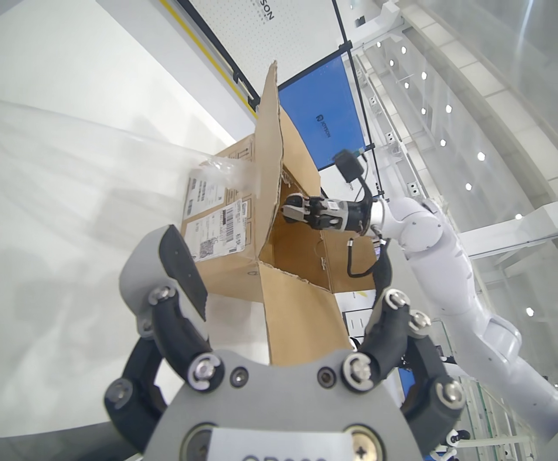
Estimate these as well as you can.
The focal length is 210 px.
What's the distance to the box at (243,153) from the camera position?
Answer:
Approximately 33.9cm.
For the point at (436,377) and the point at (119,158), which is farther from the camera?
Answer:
The point at (119,158).
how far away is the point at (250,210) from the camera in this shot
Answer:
Approximately 28.7cm.
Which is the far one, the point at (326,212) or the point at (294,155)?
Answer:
The point at (294,155).
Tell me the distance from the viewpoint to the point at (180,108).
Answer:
Approximately 43.1cm.
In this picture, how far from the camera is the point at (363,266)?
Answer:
Approximately 49.9cm.
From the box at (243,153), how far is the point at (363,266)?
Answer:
Approximately 36.9cm.
